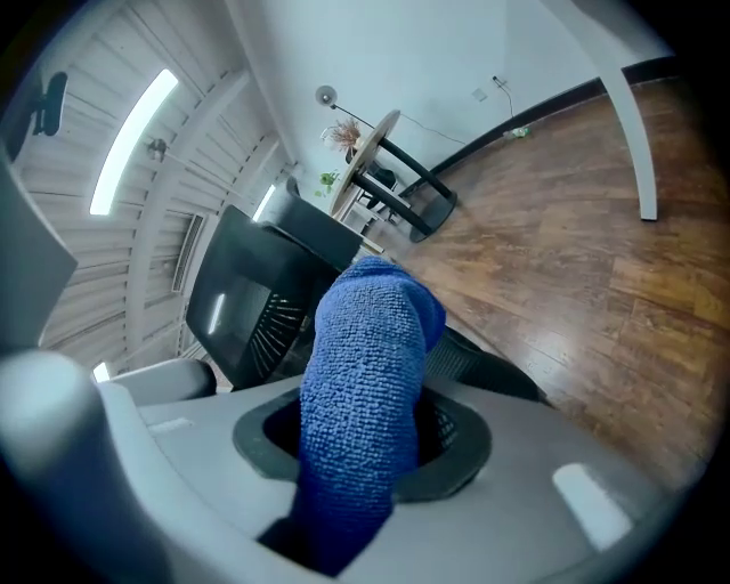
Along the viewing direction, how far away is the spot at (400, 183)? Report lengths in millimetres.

approx. 2478 mm

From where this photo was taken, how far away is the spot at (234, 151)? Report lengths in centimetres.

approx. 210.0 cm

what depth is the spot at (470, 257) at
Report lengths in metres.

approx. 0.760 m

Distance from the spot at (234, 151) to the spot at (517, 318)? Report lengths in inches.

approx. 156.6 in

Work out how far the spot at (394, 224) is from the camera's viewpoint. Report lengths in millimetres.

approx. 2460 mm

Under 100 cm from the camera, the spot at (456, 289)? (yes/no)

yes

